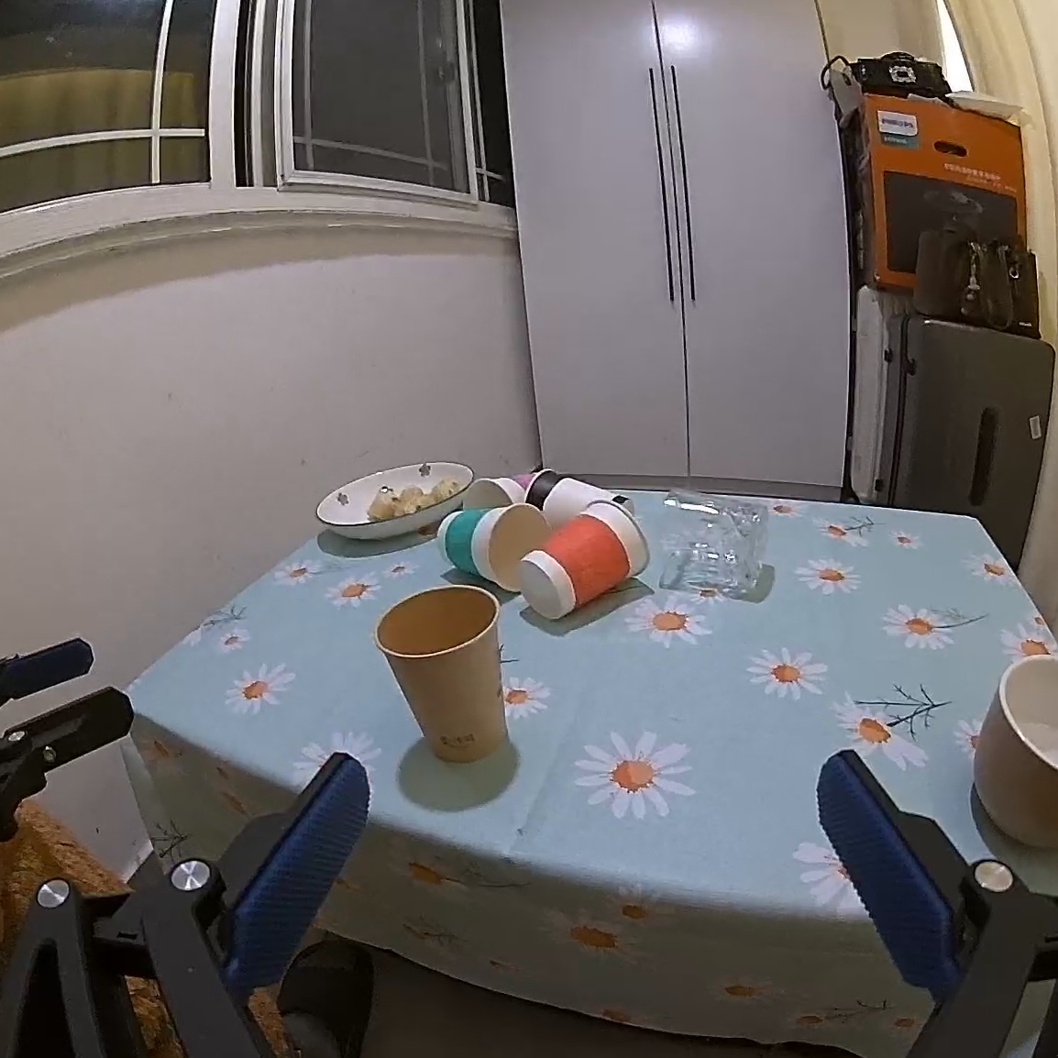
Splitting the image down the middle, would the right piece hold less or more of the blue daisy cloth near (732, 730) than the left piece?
More.
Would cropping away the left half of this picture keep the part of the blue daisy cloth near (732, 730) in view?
Yes.
